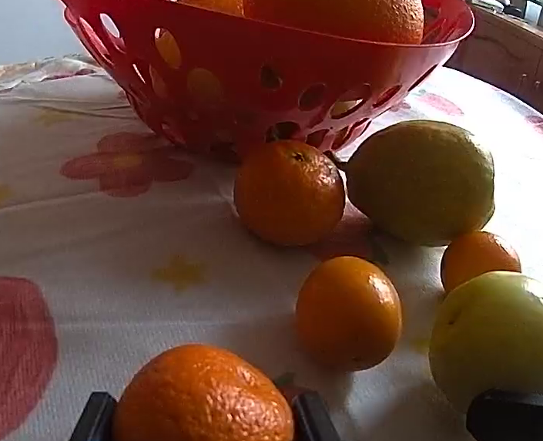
Query: What's the z-distance of the point at (x=8, y=61) from the camera, in millimetres? Number only.
Result: 1697
Query: From this vantage point, how far off is the point at (x=74, y=97), in millimetres? Number only.
Result: 308
Query: Depth to the point at (x=318, y=252), please. Give it in millimetres. Number only.
Result: 205
Query: Guess how far the point at (x=533, y=134) is from the lens. Give it in millimetres. Number only.
Result: 382
Query: Report the depth value at the point at (x=144, y=424). Give it in millimetres. Number only.
Result: 89
